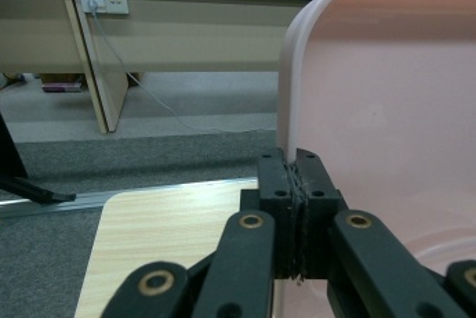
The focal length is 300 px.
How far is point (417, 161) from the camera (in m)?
0.19
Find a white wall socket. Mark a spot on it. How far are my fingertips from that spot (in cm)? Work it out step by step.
Where the fingertips would meet: pixel (287, 172), depth ≈ 11.4 cm
White wall socket: pixel (105, 0), depth ≈ 118.5 cm
Ahead = object depth − fingertip depth = 118.5 − 11.4 = 107.1 cm
Right of the fingertips ≈ -63.4 cm
Down from the fingertips ≈ -61.2 cm
Distance = √(ahead² + right² + down²) = √(107.1² + (-63.4)² + (-61.2)²) = 138.7 cm
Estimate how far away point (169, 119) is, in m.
1.71
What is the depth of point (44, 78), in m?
1.83
